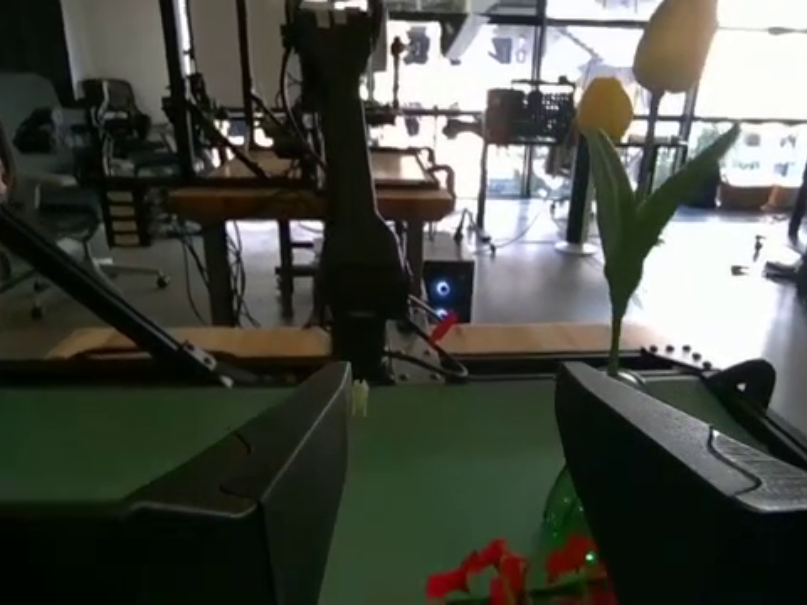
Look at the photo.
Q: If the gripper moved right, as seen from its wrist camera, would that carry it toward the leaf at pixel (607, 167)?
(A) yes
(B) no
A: (A) yes
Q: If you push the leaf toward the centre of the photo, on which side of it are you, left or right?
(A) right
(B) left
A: (A) right
